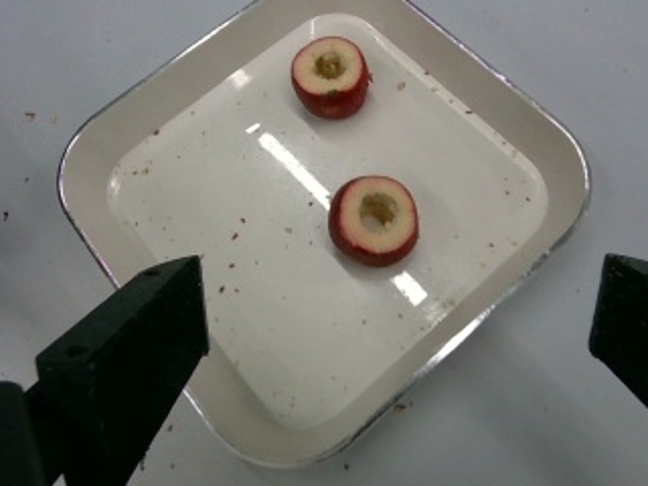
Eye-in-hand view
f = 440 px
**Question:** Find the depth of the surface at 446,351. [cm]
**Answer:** Around 12.8 centimetres.

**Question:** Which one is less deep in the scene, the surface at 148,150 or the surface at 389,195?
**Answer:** The surface at 389,195.

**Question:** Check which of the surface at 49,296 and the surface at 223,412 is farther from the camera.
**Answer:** The surface at 49,296.

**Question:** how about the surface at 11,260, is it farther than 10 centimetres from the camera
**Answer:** Yes.

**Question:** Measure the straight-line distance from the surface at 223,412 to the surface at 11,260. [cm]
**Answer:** Around 11.1 centimetres.

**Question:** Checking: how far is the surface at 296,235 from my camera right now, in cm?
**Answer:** Around 16.4 centimetres.

